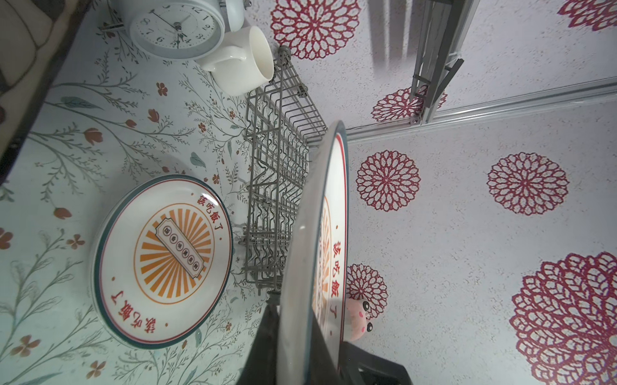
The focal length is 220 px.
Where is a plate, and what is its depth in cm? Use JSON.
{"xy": [161, 260], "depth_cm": 23.9}
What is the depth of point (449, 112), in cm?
66.7
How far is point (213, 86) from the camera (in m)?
0.359
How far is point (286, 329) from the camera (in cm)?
6.5
